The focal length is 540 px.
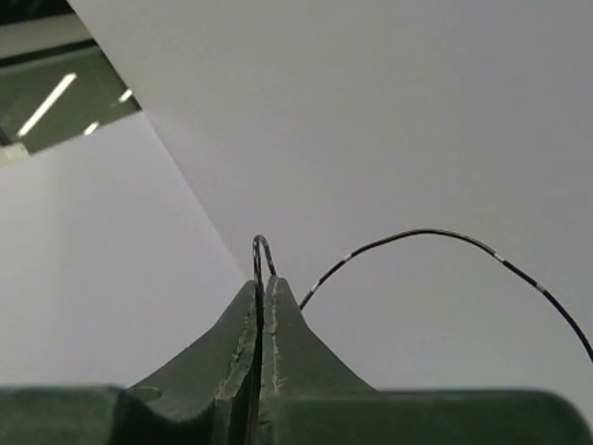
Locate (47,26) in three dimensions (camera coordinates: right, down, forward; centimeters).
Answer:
(-200.8, -157.7, 429.7)

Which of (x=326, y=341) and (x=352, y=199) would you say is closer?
(x=352, y=199)

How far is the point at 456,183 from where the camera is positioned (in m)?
0.741

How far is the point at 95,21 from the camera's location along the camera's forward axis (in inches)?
38.86

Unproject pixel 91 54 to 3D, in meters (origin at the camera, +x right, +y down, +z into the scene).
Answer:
(-1.729, -1.417, 4.513)

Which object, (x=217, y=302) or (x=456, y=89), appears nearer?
(x=456, y=89)

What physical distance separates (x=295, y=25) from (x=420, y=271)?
411mm

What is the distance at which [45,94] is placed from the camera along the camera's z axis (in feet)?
13.555

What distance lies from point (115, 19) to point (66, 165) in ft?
0.922

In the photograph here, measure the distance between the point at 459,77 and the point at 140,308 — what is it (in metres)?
0.613

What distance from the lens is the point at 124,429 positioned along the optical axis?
0.109 feet

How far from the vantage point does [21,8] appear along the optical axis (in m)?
4.003

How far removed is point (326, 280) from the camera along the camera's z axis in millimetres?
969

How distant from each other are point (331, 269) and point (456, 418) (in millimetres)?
917

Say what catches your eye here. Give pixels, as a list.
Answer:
- black wire [507, 264]

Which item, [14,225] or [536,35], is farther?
[14,225]

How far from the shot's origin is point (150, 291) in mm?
929

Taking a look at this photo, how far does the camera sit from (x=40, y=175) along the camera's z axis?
2.791 feet
